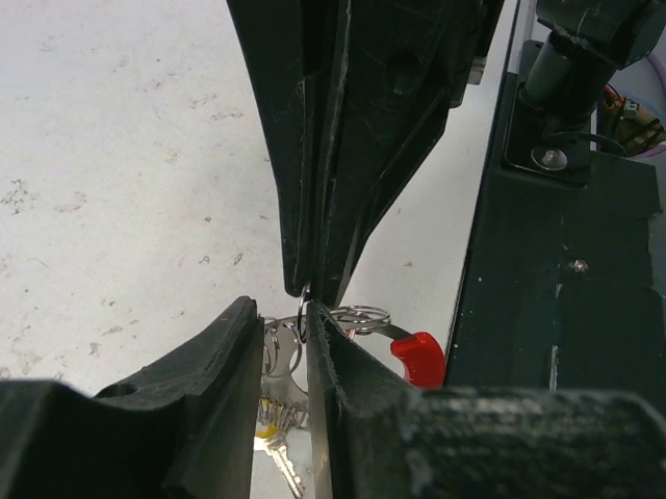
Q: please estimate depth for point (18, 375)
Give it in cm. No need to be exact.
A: 26 centimeters.
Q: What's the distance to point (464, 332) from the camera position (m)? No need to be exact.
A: 0.31 meters.
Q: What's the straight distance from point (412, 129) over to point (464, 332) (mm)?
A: 205 millimeters.
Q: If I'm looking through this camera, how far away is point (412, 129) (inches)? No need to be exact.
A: 5 inches.
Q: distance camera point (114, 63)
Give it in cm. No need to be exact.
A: 44 centimeters.
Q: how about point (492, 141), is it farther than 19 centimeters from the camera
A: Yes.
